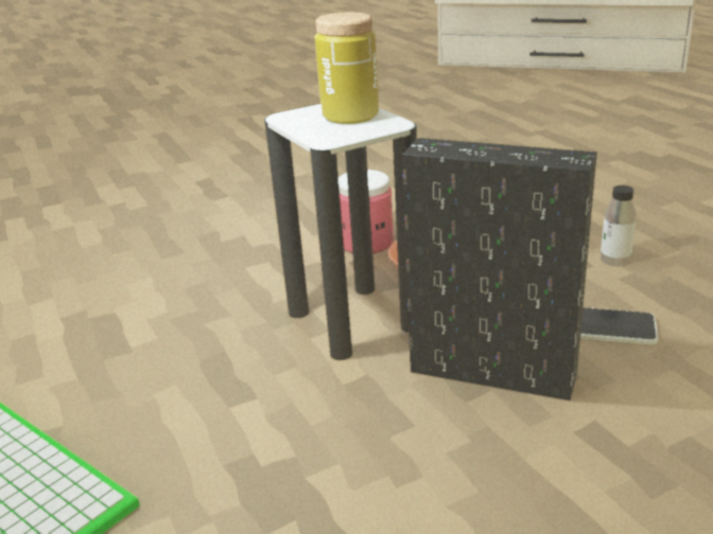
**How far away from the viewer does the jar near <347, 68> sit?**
874 millimeters.

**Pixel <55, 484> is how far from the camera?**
793 millimeters.

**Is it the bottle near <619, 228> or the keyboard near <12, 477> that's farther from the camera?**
The bottle.

